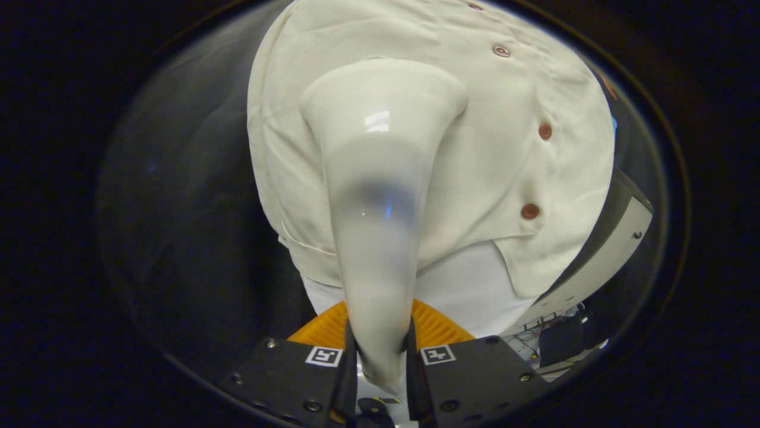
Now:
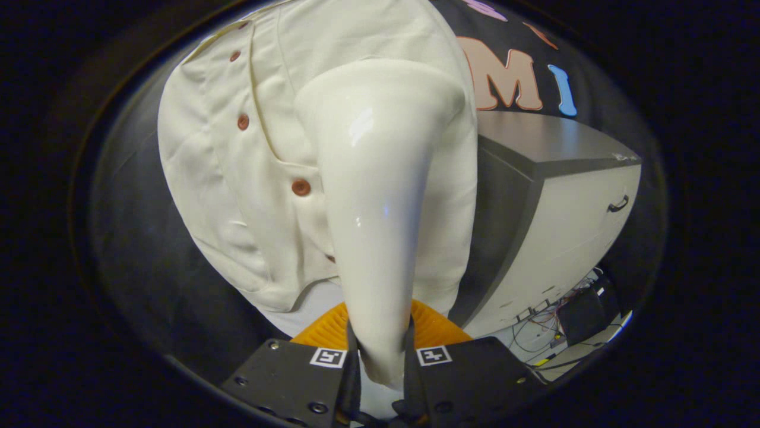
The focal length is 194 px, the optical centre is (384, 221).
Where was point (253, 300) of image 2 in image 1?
[314, 266]
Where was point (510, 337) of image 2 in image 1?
hidden
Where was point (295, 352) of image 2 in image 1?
on the gripper
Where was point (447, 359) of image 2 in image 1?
on the gripper
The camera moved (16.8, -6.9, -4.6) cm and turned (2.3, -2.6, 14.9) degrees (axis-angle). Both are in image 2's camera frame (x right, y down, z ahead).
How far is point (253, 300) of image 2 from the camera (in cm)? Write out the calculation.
Same point in image 1: (314, 266)
Lens distortion: too large to triangulate
Depth ≈ 24.1 cm
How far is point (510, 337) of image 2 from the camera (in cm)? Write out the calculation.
Same point in image 1: hidden, so can't triangulate
Depth ≈ 72.7 cm
